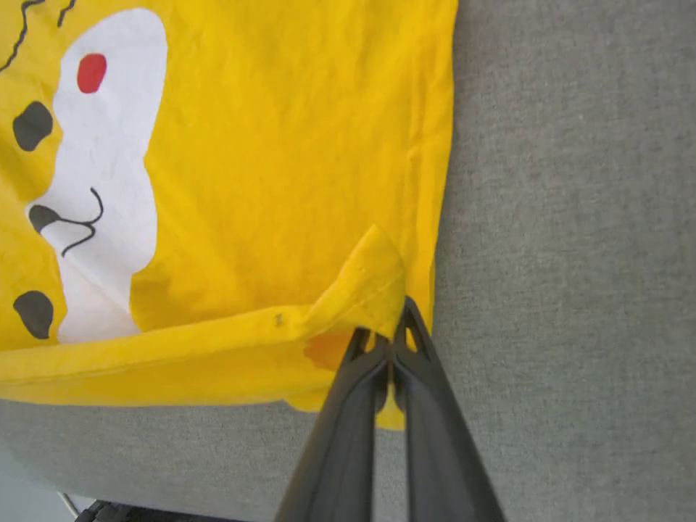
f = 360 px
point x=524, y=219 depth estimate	12.8 cm
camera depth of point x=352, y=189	15.0 cm
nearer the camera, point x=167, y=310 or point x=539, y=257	Point x=539, y=257
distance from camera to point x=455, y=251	13.7 cm
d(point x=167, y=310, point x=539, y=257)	16.6 cm
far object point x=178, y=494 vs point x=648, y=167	Point x=178, y=494
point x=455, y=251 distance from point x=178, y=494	20.3 cm
